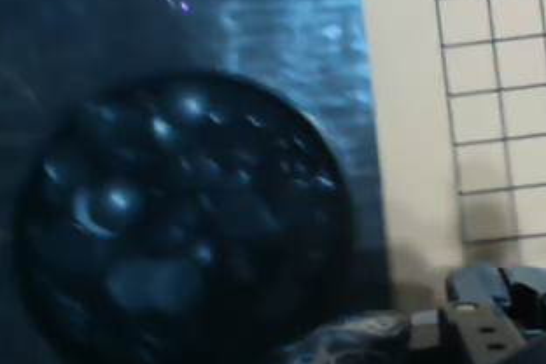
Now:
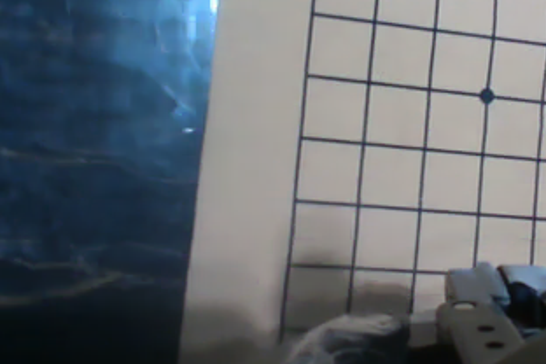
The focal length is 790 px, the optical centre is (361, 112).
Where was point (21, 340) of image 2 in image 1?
out of view
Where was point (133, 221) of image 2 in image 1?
out of view
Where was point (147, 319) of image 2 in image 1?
out of view
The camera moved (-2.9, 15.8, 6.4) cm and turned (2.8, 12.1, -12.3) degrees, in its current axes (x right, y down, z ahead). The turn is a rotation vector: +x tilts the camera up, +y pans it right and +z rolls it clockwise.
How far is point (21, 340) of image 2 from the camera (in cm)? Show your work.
In image 1: out of view, so can't triangulate
Estimated depth ≈ 25.7 cm
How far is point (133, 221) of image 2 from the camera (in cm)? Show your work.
In image 1: out of view, so can't triangulate
Estimated depth ≈ 26.8 cm
